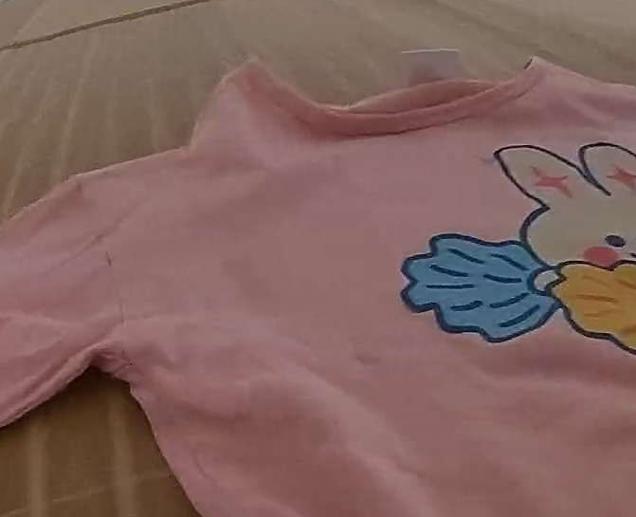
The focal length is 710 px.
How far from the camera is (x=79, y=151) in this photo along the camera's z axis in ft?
1.368

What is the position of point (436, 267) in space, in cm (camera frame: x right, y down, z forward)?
(4.2, 0.3, 25.2)

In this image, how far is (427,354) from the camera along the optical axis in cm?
21.6

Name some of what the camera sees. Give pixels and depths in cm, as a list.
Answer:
- pink shirt [388, 362]: 21.4 cm
- woven brown bamboo mat [103, 59]: 62.0 cm

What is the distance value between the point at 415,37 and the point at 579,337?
0.398m

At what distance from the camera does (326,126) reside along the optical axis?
36.0 centimetres

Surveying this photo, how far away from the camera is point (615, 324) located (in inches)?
8.52

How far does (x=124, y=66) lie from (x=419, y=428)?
1.602ft

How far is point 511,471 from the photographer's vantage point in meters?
0.171

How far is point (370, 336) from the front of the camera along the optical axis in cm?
22.6

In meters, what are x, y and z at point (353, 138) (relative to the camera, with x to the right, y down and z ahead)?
(0.016, -0.061, 0.356)

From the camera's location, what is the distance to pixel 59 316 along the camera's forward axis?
259 mm

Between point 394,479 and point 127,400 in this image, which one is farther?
point 127,400

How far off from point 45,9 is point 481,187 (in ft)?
3.179

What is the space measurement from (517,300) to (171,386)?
4.58 inches

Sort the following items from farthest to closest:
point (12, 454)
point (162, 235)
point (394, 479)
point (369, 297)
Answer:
point (162, 235), point (369, 297), point (12, 454), point (394, 479)

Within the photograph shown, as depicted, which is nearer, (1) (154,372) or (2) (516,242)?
(1) (154,372)

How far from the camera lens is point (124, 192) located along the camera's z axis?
1.084ft
